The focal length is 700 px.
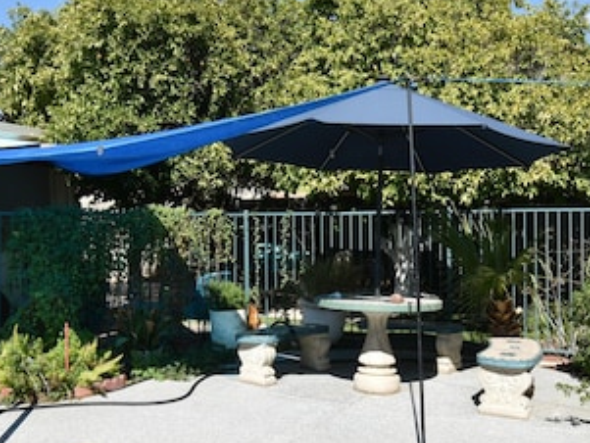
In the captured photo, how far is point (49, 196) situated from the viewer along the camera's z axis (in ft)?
38.2

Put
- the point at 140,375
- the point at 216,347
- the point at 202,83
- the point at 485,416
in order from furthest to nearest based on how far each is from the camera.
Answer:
the point at 202,83
the point at 216,347
the point at 140,375
the point at 485,416

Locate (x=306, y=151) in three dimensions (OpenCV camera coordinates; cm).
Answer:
(12, -81, 819)

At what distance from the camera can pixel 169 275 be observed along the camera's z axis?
9.12m

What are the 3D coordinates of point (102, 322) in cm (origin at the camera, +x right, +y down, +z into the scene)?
(-233, 122, 830)

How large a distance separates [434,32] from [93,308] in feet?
23.1

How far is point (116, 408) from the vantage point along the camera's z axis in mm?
6144

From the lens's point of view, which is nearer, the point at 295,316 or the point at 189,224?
the point at 189,224

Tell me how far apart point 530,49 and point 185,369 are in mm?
7757

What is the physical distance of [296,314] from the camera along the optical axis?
11.4 meters

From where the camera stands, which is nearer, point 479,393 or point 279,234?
point 479,393

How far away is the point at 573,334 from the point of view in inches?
318

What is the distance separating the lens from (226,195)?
13680 mm

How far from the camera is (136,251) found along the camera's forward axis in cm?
839

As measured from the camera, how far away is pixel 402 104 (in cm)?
606

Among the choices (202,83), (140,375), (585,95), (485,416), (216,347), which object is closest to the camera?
(485,416)

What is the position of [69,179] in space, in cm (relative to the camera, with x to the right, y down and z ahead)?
(-399, -75, 1212)

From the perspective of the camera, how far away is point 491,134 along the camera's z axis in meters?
6.86

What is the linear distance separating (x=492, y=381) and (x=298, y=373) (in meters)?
2.39

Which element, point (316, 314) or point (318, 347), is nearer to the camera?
point (318, 347)

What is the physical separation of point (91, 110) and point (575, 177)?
7798 millimetres

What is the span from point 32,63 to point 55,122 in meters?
4.79

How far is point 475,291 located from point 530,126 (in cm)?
320
